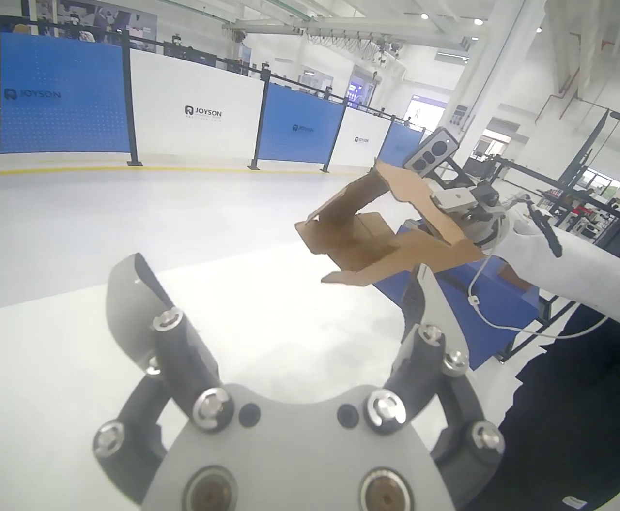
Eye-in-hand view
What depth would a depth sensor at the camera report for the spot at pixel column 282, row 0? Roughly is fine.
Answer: 4.7 m
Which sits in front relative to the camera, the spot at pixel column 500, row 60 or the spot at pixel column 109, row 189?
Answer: The spot at pixel column 109, row 189
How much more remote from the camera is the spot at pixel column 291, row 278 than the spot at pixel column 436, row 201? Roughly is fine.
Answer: 0.4 m
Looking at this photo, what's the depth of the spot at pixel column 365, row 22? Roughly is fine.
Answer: 4.9 m
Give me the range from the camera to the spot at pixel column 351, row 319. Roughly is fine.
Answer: 0.5 m
